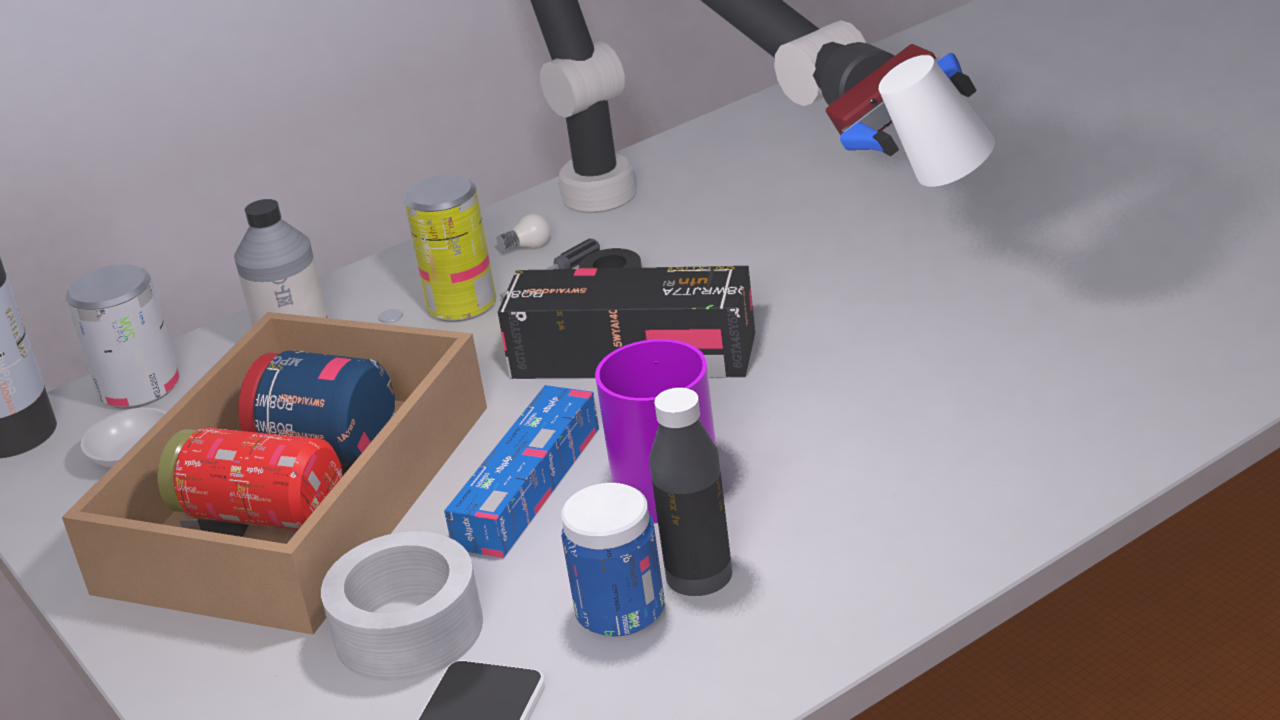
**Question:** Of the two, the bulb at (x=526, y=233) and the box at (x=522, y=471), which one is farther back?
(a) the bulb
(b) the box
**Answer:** a

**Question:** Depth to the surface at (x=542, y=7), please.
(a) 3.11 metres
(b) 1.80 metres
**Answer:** b

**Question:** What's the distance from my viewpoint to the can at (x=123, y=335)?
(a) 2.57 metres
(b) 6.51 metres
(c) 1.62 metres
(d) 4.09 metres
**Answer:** c

